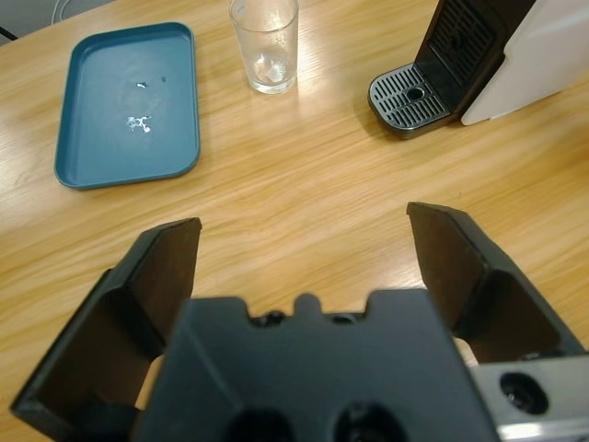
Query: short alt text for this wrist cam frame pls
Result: Gripper over a wooden table
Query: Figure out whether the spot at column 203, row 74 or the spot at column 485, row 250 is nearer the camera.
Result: the spot at column 485, row 250
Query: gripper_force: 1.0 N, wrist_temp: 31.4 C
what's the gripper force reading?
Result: The gripper force reads 1.0 N.
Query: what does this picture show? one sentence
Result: A dark gripper is held over a light wooden table with a blue-teal tray, a clear glass and part of a black and white machine with a drip grate on it.
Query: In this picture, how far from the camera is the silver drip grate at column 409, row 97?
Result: 12.7 inches
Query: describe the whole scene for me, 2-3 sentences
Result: The view looks down past two dark gripper jaws at a light wood-grain tabletop. A blue-teal tray with a few small whitish marks or bits on it sits at the upper left, with a clear drinking glass to its right. At the upper right is part of a black and white machine with a slotted drip grate at its base.
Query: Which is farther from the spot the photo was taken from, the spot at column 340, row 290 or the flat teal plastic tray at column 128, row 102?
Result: the flat teal plastic tray at column 128, row 102
